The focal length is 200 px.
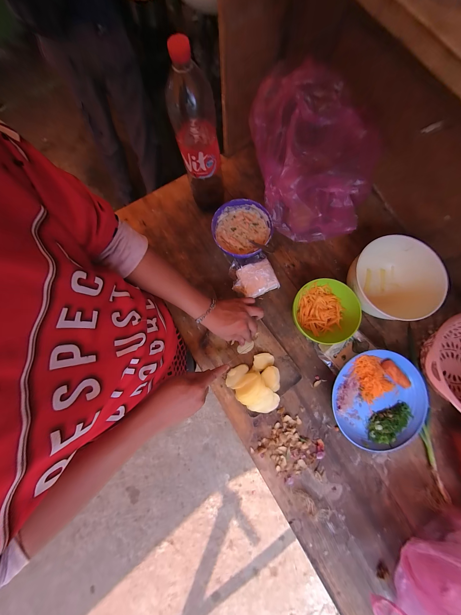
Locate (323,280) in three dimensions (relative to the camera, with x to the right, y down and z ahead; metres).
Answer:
(0.221, -0.064, 0.473)

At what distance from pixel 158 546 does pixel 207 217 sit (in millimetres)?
1670

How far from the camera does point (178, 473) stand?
1156mm

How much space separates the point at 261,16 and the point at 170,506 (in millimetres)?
1877

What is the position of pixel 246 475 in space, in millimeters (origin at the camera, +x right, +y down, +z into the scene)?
(94, 979, 1155)

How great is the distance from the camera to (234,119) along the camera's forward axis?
1.615 feet

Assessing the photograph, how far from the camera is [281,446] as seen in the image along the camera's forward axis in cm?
47.0

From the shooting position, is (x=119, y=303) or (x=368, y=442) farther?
(x=368, y=442)

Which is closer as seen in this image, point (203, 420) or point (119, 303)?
point (119, 303)

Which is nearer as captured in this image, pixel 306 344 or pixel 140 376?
pixel 140 376

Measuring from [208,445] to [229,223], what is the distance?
1.240 meters

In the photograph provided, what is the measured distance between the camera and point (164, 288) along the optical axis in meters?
0.373

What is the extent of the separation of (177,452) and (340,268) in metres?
1.308

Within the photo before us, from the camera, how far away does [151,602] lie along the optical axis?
101.7 centimetres

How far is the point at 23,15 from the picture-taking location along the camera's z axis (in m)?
0.533

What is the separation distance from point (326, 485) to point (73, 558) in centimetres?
152.0

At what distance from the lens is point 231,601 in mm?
1031

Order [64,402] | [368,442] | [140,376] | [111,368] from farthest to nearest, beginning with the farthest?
[368,442], [140,376], [111,368], [64,402]

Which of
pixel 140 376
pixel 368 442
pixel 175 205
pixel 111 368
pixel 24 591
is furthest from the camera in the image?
pixel 24 591

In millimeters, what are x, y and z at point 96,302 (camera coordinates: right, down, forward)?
(-163, -6, 243)

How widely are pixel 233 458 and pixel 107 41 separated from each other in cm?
186.6

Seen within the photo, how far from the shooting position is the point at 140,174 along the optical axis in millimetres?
1103

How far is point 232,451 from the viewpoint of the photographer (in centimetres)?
118.1
